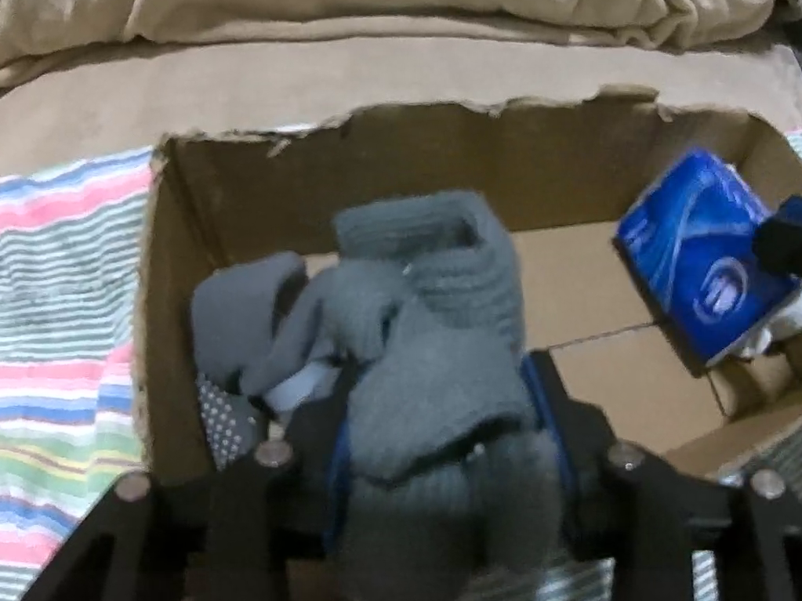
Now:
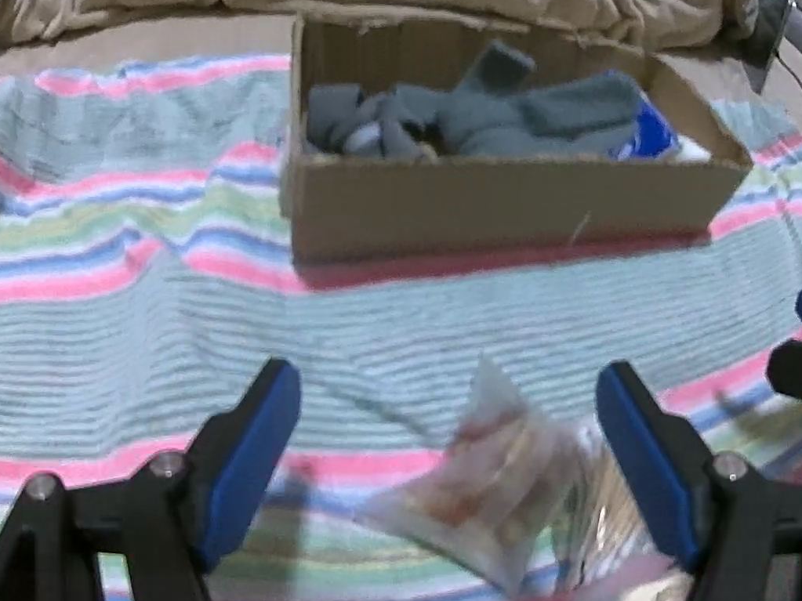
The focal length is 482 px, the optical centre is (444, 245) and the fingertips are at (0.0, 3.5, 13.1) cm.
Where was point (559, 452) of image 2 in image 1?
out of view
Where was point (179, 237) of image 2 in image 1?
[74, 507]
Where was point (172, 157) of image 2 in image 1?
[62, 334]
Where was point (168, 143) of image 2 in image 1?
[53, 315]
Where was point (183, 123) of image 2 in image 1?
[67, 280]
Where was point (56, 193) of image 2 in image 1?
out of view
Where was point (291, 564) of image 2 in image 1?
out of view
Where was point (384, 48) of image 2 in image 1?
[321, 158]
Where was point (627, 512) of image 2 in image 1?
out of view
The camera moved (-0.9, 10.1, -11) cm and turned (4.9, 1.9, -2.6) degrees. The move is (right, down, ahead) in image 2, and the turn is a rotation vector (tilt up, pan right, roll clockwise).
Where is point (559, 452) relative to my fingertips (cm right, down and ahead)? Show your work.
Same point in image 1: out of view, so can't triangulate
Depth ~ 16.0 cm
Right of the camera ~ 4.2 cm
Down from the camera ~ 7.5 cm
Offset = (right, down, depth) - fingertips = (4.2, 7.5, 16.0) - (0.0, 3.5, 13.1) = (4.2, 4.0, 2.9) cm
Between the fingers? no
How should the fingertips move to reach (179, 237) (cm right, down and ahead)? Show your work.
Same point in image 1: (74, 507)
Lens distortion: too large to triangulate
Depth ~ 20.8 cm
Right of the camera ~ -12.8 cm
Down from the camera ~ -0.4 cm
Offset = (right, down, depth) - fingertips = (-12.8, -0.4, 20.8) - (0.0, 3.5, 13.1) = (-12.8, -3.9, 7.7) cm
Between the fingers? no
